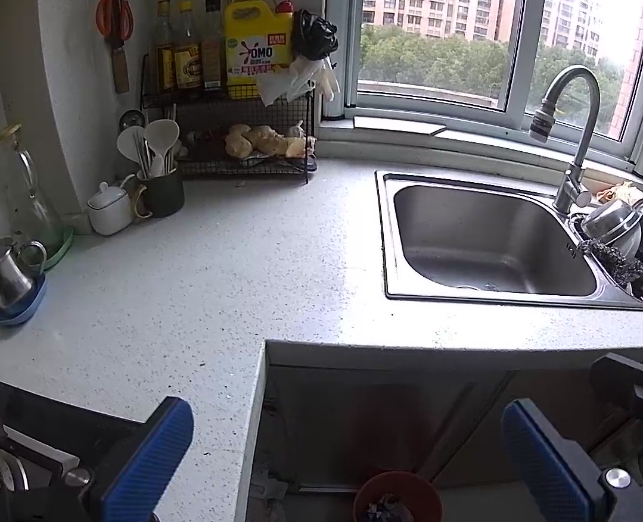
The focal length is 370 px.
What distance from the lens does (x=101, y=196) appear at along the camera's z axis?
58.4cm

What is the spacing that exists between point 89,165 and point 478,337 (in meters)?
0.740

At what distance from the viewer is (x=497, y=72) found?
0.807 m

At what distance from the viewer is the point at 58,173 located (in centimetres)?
54.5

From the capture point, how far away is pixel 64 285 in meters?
0.510

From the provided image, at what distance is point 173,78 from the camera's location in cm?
68.4

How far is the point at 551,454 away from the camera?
2.93 inches

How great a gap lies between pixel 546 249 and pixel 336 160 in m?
0.549

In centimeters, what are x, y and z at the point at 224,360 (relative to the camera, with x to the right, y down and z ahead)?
(-11.6, 11.8, 41.3)

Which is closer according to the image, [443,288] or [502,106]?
[443,288]

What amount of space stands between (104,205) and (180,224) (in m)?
0.155

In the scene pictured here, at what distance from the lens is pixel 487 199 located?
783 millimetres

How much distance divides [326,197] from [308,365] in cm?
36.9

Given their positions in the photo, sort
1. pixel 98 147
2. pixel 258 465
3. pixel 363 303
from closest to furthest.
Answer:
pixel 363 303
pixel 98 147
pixel 258 465

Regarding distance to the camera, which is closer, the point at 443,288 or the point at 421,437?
the point at 443,288

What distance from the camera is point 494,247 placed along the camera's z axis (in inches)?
33.50

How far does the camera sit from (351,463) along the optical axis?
2.435 ft

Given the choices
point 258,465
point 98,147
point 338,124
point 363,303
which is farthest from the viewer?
point 338,124

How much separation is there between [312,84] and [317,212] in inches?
10.42

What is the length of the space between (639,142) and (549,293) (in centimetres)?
66.8

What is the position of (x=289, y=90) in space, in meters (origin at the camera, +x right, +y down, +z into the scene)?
(-0.064, -0.331, 0.652)

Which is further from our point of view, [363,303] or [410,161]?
[410,161]

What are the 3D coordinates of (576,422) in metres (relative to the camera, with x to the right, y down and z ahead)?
(0.575, 0.356, 0.613)
